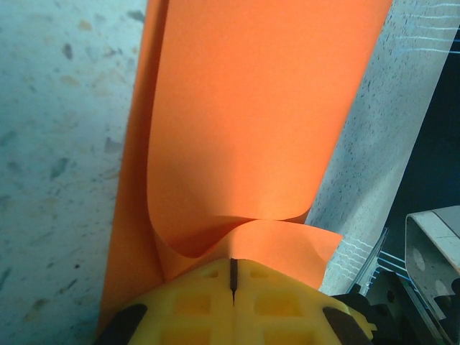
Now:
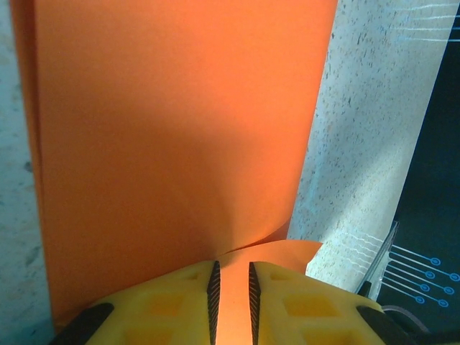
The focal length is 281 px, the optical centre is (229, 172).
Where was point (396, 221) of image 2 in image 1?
[386, 228]
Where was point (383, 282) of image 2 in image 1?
[369, 287]
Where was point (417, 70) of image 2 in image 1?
[423, 72]
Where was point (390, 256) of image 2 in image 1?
[378, 262]
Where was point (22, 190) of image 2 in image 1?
[57, 80]
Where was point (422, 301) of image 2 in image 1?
hidden
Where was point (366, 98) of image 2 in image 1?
[382, 87]
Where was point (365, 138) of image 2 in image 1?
[375, 130]
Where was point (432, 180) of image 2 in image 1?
[424, 188]
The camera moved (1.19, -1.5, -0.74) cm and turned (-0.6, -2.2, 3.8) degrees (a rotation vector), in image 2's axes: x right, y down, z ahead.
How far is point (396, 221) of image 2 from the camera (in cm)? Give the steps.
In image 1: (386, 228)
Lens distortion: small
Without the rotation = (386, 228) rotated by (0.6, 2.2, -3.8) degrees = (404, 215)
Shift in x = 404 − 396 = 8 px, too small to triangulate
Depth ≈ 61.4 cm
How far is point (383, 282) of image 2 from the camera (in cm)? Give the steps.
In image 1: (369, 287)
Lens distortion: small
Without the rotation = (369, 287) rotated by (0.6, 2.2, -3.8) degrees = (390, 276)
Shift in x = 390 − 383 = 7 px, too small to triangulate
Depth ≈ 66.9 cm
